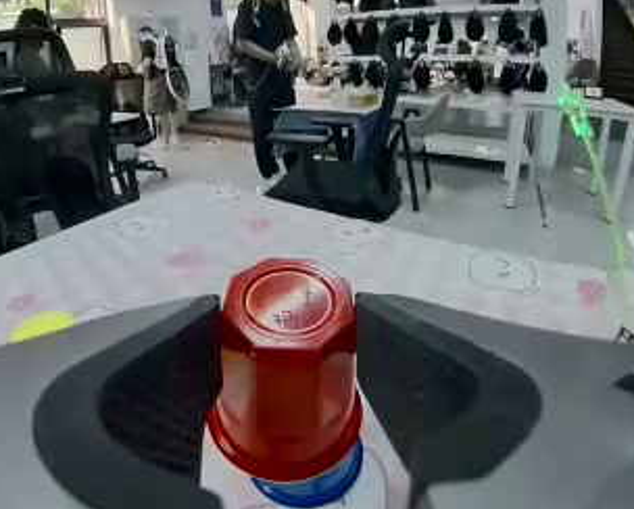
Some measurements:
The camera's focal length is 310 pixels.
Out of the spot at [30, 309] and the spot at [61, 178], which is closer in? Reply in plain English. The spot at [30, 309] is in front.
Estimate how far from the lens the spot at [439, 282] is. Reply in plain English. 35.2 centimeters.
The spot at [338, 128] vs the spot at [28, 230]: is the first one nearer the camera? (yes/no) no
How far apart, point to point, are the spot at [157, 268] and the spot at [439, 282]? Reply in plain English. ~32.7 centimeters
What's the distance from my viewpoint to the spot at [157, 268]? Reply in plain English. 37.2 centimeters from the camera.
